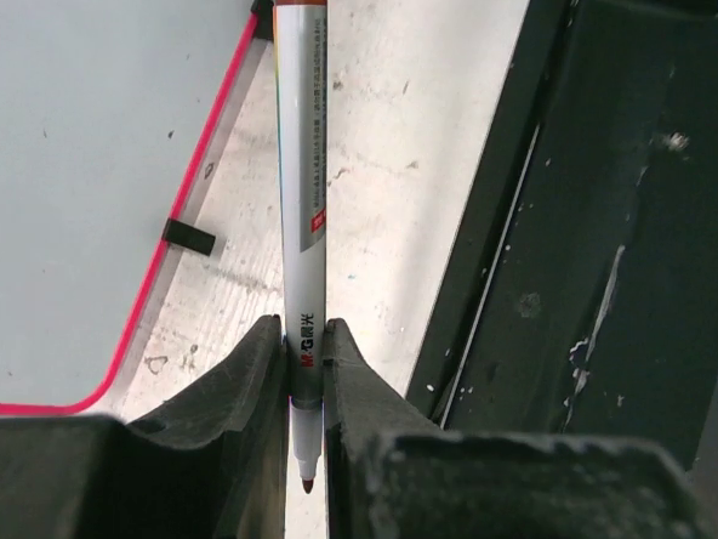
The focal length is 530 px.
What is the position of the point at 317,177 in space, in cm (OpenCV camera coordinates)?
(-0.9, -2.0, 11.4)

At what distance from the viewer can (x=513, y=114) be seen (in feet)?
1.070

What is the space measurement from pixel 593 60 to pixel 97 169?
0.293 meters

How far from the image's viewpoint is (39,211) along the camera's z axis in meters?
0.230

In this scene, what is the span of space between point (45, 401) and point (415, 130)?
0.256 m

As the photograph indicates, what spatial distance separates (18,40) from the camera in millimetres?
207

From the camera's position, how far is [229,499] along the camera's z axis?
6.4 cm

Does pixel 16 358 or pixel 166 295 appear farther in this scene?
pixel 166 295

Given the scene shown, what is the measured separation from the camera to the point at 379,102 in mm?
325

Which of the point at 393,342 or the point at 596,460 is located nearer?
the point at 596,460

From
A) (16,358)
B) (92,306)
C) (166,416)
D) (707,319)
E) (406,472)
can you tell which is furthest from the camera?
(707,319)

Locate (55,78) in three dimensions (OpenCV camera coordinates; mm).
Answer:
(-135, -85, 223)

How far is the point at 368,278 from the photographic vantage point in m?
0.313

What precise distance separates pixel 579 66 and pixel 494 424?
221mm

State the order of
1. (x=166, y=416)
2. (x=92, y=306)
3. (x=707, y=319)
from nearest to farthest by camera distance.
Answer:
(x=166, y=416)
(x=92, y=306)
(x=707, y=319)

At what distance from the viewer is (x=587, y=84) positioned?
1.071 ft

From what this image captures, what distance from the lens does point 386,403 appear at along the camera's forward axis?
8.6 cm

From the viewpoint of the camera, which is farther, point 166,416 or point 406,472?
point 166,416

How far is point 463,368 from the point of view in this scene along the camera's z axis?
30.9 centimetres

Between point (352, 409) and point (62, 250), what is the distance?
0.218 metres

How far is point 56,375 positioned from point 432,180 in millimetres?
235

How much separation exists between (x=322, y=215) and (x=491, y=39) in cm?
26.5

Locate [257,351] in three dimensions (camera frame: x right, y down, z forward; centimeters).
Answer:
(-2.2, 1.7, 11.1)
